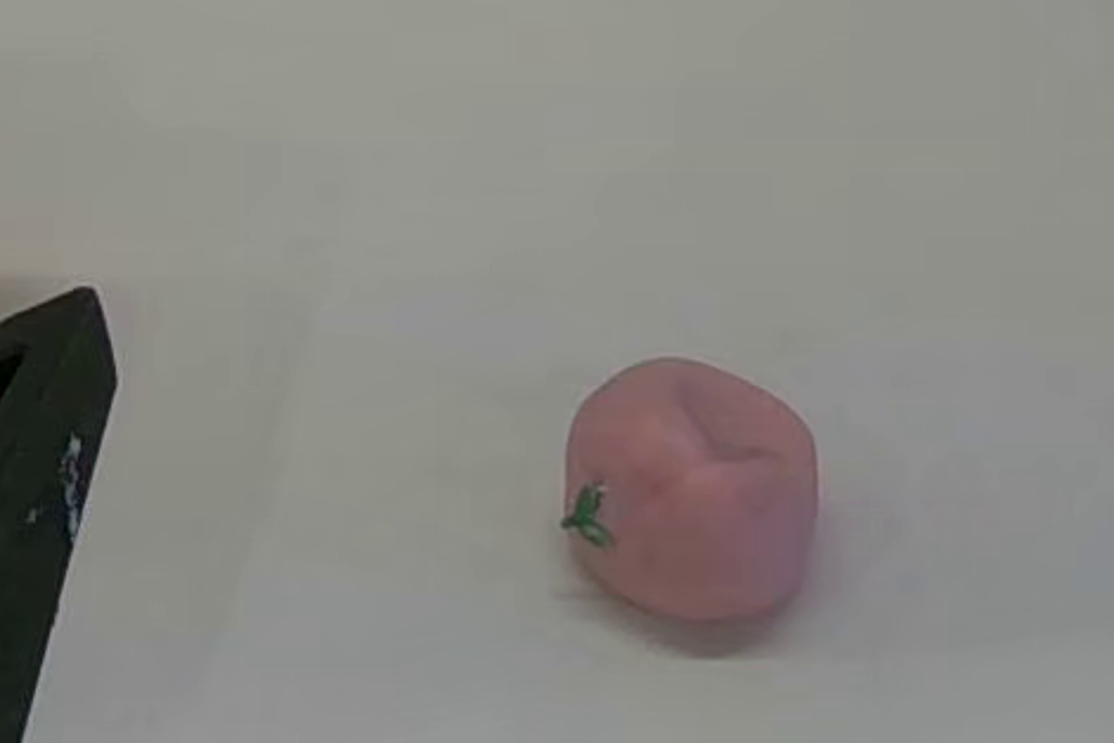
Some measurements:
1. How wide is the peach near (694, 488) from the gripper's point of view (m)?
0.054 metres
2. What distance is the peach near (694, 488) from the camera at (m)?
0.307 metres
